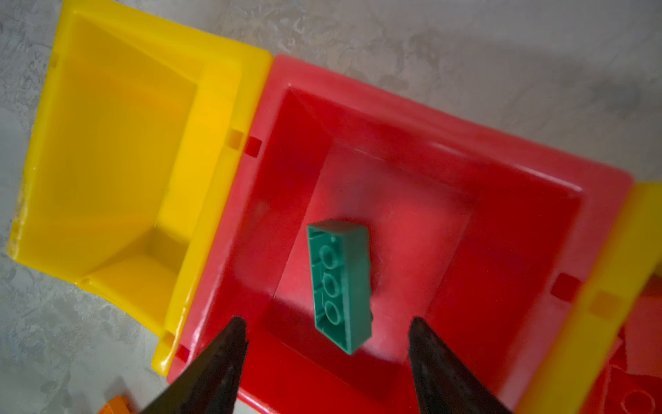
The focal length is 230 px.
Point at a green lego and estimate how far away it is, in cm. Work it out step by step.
Location: (340, 283)
Endpoints: (312, 289), (370, 285)
Span in the image = √((370 − 312)² + (289 − 285)²) = 58 px
Actual span ≈ 3.4 cm
Distance from the camera = focal length × actual span / span in the image = 230 × 3.4 / 58 = 13.5 cm
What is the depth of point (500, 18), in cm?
13.8
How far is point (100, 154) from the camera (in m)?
0.147
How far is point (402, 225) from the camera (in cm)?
15.1
